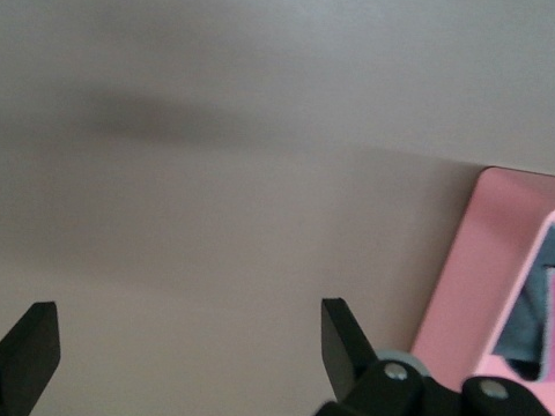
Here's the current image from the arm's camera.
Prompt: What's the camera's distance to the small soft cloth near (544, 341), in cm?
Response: 42.0

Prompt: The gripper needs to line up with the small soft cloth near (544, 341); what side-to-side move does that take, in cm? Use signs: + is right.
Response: 31.9

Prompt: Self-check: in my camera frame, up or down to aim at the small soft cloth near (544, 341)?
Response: down

